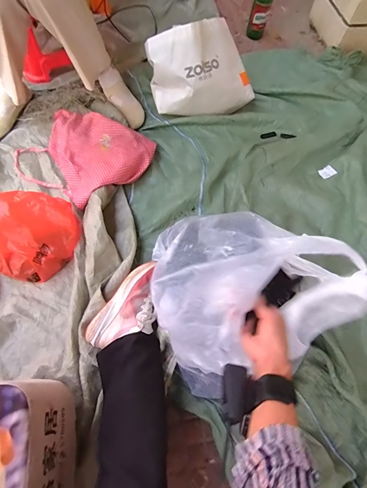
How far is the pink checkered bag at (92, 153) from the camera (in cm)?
87.0
